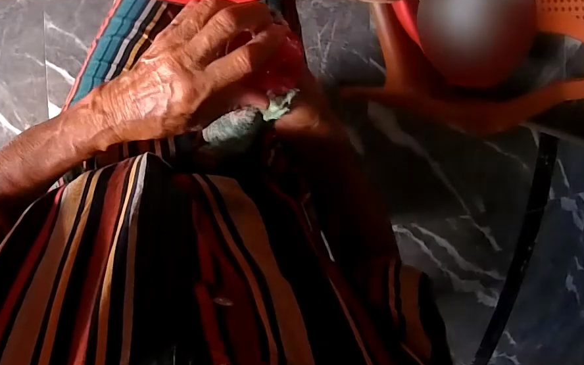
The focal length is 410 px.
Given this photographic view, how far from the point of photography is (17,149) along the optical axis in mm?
280

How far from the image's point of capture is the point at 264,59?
262 millimetres

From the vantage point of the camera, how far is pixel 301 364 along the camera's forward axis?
20.7cm

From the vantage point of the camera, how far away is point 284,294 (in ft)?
0.815

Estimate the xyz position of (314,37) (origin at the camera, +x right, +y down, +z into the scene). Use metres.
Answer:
(0.035, -0.184, 0.502)

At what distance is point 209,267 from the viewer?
24.2 centimetres

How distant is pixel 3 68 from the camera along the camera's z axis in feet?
2.468

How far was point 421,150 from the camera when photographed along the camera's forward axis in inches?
46.56

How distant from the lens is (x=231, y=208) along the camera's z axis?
1.011 ft

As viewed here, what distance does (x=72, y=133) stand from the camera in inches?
11.03

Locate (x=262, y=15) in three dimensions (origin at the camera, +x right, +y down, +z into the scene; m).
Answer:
(-0.016, -0.112, 0.257)
